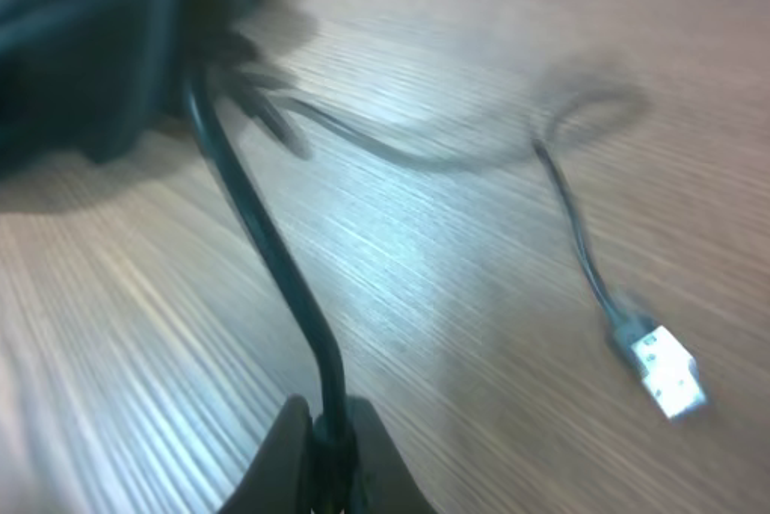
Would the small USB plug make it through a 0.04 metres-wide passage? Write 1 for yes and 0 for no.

1

